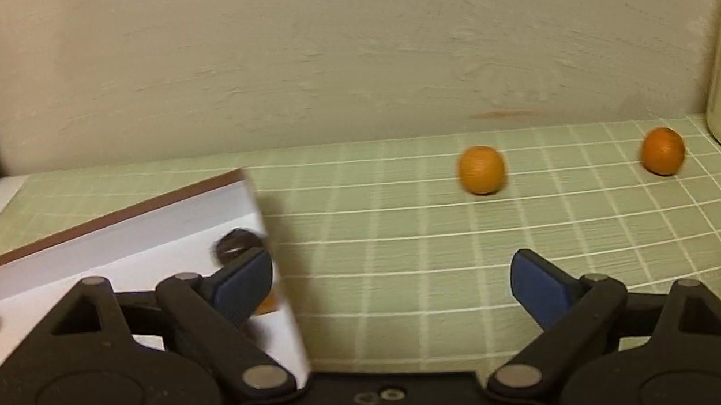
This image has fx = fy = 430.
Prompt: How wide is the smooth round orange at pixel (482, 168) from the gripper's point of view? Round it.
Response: around 4 cm

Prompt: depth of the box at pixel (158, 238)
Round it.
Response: around 32 cm

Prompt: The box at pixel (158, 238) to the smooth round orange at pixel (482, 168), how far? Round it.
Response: around 28 cm

